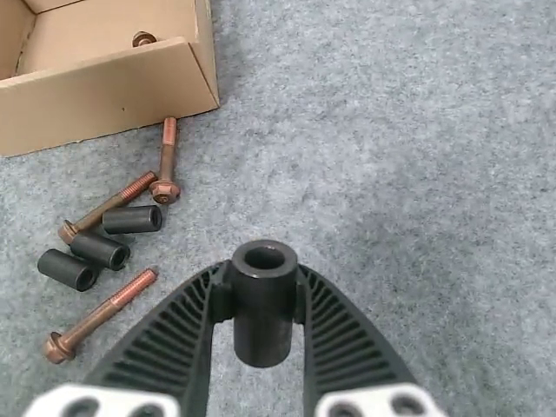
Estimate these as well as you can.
> In terms of depth, which comes first from the camera: the black sleeve located at 263,303 or the loose bolt located at 166,161?
The black sleeve is the nearer one.
> Report the depth value at pixel 42,254. Measure in cm.
27.7 cm from the camera.
> I'm wondering how far the black sleeve located at 263,303 is from pixel 380,232. Measure in cm.
Around 15.0 cm, point to point.
